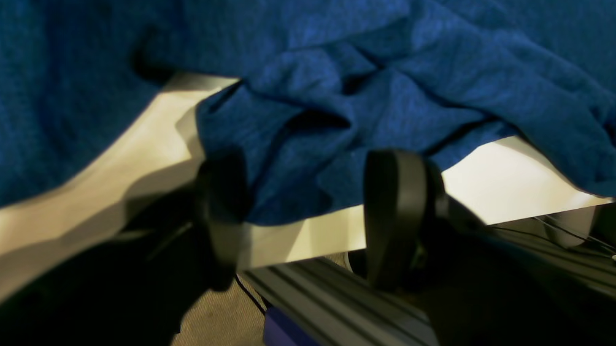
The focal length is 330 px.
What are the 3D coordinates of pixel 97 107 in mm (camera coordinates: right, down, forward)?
(-58, -18, 94)

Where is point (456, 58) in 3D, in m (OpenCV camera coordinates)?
(0.065, -0.050, 0.148)

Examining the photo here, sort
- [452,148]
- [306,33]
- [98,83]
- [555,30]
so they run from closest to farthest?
[98,83] < [306,33] < [452,148] < [555,30]

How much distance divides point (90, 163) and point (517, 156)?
0.255m

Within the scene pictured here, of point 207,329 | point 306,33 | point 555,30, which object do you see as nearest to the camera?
point 306,33

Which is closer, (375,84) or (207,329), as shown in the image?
(375,84)

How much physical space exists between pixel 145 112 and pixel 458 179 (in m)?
0.170

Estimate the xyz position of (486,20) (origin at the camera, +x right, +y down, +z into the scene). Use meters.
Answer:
(0.091, -0.077, 0.171)

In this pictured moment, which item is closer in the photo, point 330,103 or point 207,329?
point 330,103

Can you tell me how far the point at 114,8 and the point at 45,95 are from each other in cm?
2.9

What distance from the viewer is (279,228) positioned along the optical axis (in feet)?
0.430

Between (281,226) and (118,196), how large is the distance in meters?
0.057

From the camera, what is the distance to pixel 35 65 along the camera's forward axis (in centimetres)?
8.6

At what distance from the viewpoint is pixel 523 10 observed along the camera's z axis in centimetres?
20.3

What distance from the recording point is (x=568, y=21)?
232 mm

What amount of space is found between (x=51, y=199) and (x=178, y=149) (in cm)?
3.7

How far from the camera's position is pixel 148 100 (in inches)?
3.99

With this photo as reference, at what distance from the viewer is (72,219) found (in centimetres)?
9.7

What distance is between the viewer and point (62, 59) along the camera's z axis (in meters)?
0.089

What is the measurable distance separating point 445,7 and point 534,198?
0.633 ft

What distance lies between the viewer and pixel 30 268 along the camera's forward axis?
9.3cm

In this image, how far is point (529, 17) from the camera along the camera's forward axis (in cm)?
20.7
